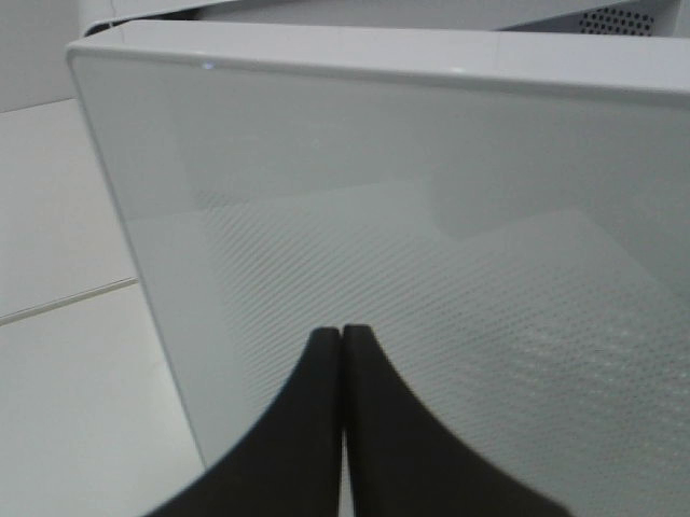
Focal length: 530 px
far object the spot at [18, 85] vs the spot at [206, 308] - The spot at [18, 85].
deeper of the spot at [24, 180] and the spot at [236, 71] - The spot at [24, 180].
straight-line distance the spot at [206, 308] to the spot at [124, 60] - 3.5 inches.
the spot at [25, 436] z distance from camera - 13.9 inches.
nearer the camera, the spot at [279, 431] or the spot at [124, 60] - The spot at [279, 431].
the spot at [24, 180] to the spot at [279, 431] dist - 26.8 inches.
